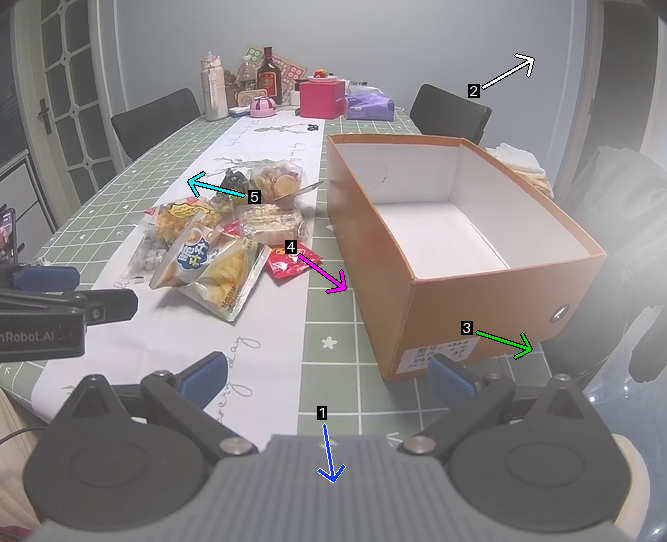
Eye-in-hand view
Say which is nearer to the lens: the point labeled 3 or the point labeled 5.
point labeled 3

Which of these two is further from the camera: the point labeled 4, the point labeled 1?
point labeled 4

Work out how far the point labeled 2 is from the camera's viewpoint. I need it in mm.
860

